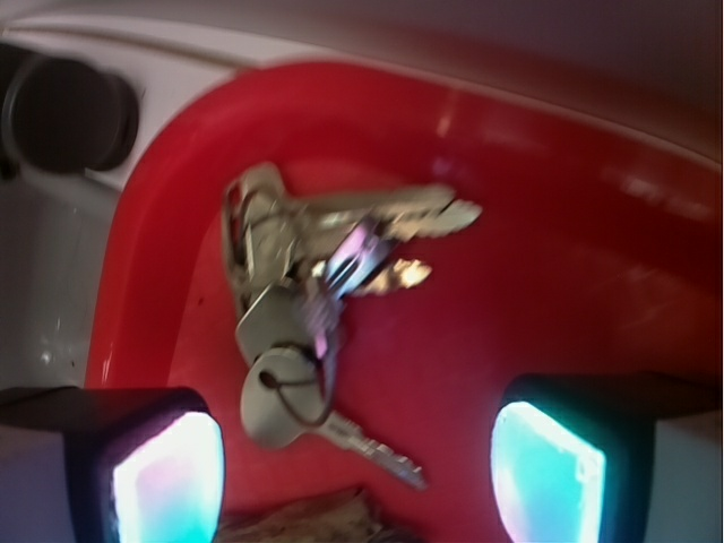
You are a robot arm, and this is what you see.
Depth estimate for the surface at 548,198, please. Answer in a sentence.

From the viewpoint of this photo, the surface at 548,198 is 6.6cm away.

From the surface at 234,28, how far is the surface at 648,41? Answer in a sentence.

distance from the surface at 234,28 to the surface at 648,41 is roughly 9.7cm

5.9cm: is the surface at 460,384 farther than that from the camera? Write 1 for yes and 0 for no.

1

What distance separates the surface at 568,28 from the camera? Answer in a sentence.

Seen from the camera, the surface at 568,28 lies at a depth of 6.7cm.

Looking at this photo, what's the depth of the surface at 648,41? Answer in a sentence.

The depth of the surface at 648,41 is 6.2cm.

